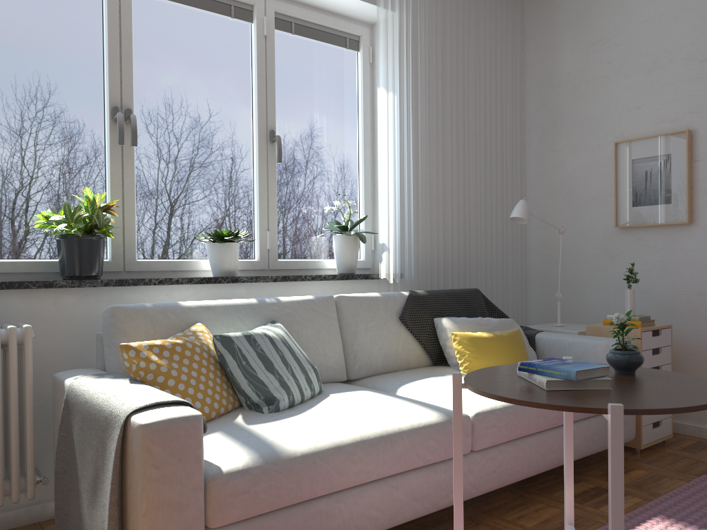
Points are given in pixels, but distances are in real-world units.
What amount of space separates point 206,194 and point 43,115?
0.80m

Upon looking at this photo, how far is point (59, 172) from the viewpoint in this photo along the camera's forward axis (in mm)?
2665

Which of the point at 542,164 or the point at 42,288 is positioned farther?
the point at 542,164

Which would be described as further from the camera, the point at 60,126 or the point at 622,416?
the point at 60,126

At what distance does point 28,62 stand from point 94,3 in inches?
16.5

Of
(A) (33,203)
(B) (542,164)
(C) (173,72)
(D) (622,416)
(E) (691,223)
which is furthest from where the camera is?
(B) (542,164)

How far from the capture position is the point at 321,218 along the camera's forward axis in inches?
139

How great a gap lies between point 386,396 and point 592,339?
124cm

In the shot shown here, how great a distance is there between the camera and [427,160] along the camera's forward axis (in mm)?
3600

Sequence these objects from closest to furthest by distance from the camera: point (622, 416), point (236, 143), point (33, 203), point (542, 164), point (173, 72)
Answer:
point (622, 416), point (33, 203), point (173, 72), point (236, 143), point (542, 164)

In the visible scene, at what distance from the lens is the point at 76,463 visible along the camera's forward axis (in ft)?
6.18

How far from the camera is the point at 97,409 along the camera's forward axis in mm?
1736

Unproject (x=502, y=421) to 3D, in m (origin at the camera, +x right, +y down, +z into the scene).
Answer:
(0.57, 0.56, 2.34)

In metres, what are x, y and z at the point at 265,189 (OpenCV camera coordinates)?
(-0.47, -0.46, 3.26)

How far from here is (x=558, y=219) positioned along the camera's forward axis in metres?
4.11

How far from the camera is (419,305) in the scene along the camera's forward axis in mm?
3158

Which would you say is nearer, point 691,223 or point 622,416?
point 622,416

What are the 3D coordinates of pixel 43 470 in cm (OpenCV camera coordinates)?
(-121, 76, 240)

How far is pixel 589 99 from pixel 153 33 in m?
2.66

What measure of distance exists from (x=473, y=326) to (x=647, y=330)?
3.45ft

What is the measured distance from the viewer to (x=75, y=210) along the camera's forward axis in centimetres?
247

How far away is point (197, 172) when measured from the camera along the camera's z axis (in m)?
3.06

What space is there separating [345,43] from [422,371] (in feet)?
6.54
